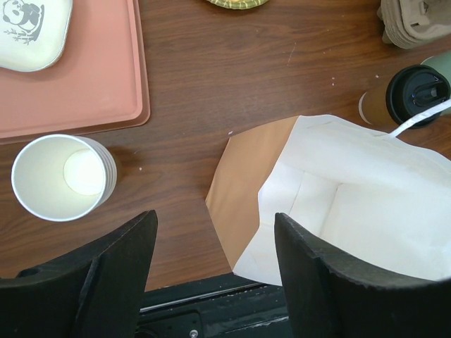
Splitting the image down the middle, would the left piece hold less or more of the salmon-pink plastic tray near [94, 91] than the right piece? More
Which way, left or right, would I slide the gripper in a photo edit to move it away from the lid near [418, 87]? Left
